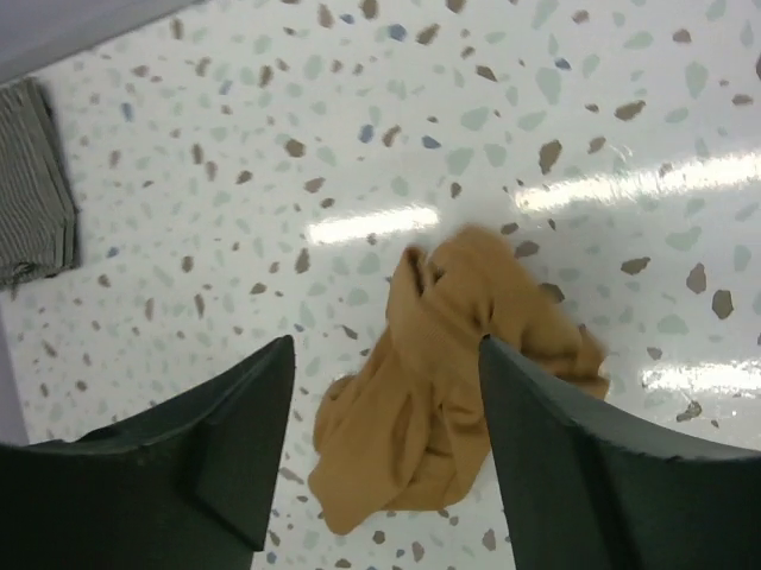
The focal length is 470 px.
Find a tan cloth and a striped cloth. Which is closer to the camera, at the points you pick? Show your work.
Tan cloth: pixel (400, 426), depth ~ 38.6 cm
Striped cloth: pixel (38, 210), depth ~ 52.3 cm
Compare the depths: 38.6 < 52.3
Closer: tan cloth
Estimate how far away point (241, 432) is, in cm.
9.8
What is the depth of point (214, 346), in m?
0.487
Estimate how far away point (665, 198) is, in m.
0.320
